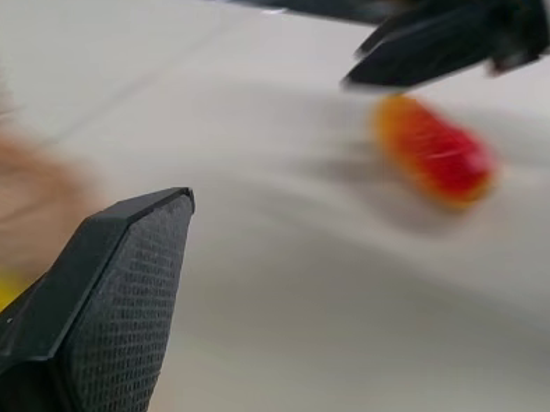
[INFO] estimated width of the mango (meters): 0.047
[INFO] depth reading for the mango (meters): 0.331
